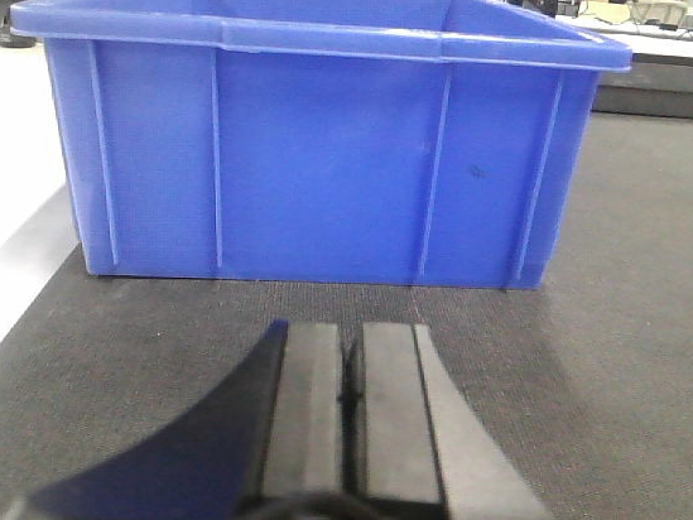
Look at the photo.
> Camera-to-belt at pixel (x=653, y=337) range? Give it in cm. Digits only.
40.3
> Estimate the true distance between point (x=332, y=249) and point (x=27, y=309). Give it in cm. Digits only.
18.8
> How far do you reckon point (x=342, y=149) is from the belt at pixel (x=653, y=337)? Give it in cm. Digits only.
22.9
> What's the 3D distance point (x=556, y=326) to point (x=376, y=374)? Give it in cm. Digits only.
33.5
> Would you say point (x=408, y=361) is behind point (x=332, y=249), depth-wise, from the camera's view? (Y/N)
N.
